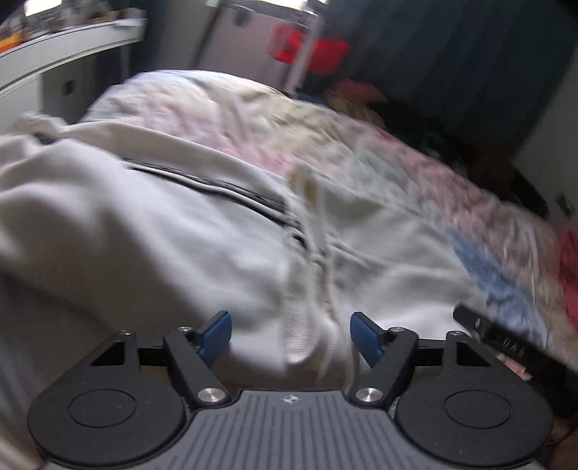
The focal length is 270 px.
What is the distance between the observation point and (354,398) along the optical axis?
0.061 m

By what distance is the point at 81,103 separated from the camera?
1.229m

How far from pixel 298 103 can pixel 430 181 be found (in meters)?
0.353

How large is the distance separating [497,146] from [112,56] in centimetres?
260.2

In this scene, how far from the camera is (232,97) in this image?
0.450 meters

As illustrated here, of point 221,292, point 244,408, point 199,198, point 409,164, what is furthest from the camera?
point 409,164

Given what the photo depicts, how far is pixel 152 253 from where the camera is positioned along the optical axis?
0.155 meters

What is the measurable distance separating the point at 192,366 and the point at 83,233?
0.131m

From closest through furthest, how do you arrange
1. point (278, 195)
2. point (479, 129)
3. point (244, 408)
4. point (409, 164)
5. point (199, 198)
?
point (244, 408) < point (199, 198) < point (278, 195) < point (409, 164) < point (479, 129)

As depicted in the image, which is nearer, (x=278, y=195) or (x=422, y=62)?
(x=278, y=195)

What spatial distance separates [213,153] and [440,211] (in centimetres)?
45.2

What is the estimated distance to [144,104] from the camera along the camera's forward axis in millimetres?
350

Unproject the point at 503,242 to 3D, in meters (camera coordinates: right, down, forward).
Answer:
(0.584, -0.030, 0.573)

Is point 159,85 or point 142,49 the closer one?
point 159,85

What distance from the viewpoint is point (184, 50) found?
126.6 centimetres

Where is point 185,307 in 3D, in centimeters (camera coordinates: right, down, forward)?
(-6.4, 3.3, 15.5)

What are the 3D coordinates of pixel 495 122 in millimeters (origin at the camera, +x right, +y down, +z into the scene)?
(1318, -841, 1211)

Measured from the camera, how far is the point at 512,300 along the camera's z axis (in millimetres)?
396

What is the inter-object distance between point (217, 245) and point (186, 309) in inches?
2.46

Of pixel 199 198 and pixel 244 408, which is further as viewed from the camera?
pixel 199 198

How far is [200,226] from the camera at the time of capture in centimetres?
21.0

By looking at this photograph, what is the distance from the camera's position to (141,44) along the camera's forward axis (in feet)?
3.686

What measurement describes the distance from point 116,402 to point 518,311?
59.1cm
